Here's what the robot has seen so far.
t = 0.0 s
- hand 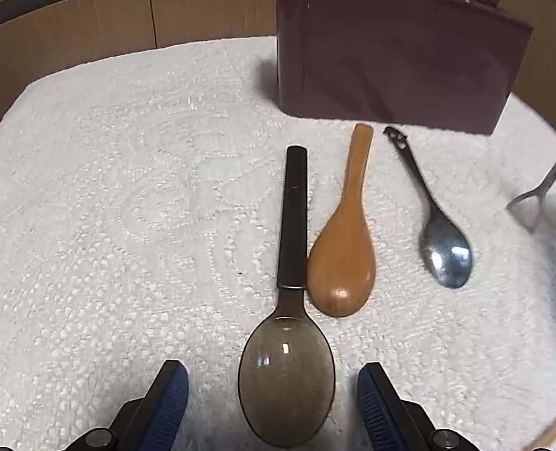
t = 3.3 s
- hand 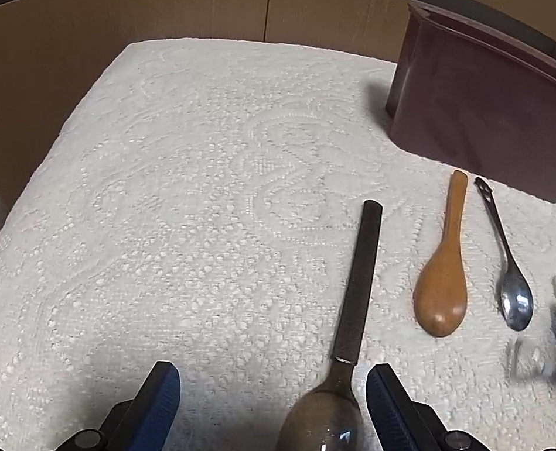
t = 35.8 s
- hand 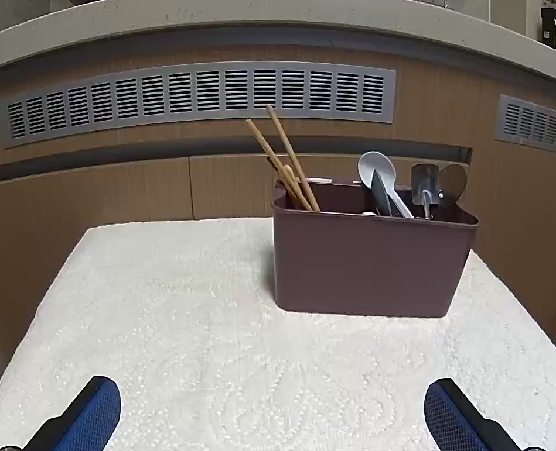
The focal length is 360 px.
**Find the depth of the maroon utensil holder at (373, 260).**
Its depth is about 30.6 cm.

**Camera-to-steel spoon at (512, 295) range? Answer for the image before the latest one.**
The steel spoon at (512, 295) sits about 17.5 cm away.

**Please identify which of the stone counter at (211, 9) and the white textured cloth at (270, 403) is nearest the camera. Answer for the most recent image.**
The white textured cloth is in front.

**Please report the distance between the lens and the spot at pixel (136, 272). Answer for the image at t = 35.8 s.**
Roughly 39.1 cm.

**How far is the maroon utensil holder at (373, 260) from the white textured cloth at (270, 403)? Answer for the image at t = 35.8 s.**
Around 14.9 cm, point to point.

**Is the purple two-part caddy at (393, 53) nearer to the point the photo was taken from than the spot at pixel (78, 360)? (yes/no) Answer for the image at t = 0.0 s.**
No

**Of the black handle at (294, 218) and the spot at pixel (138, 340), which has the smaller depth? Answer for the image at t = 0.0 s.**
That's the spot at pixel (138, 340).

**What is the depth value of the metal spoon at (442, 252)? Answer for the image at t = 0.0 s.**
Approximately 15.9 cm.

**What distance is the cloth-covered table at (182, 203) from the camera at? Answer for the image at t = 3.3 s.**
Close to 19.7 cm.

